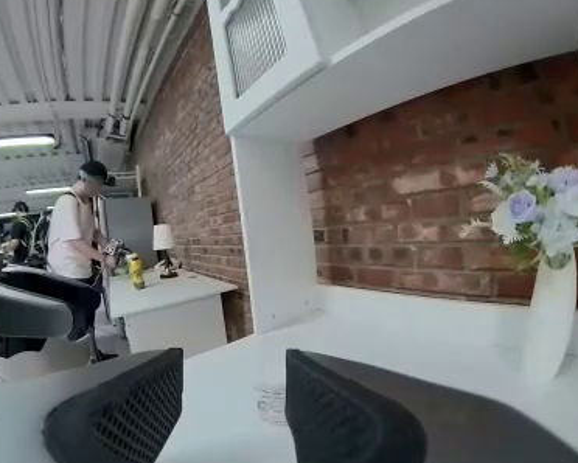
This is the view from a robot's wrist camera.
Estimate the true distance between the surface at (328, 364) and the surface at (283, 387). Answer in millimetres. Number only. 239
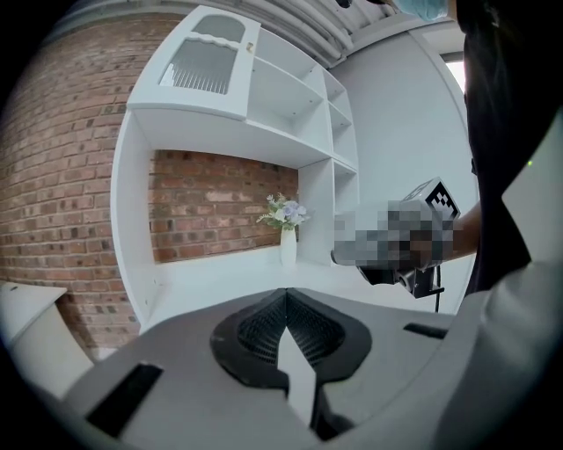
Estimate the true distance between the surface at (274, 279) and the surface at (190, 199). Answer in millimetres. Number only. 486
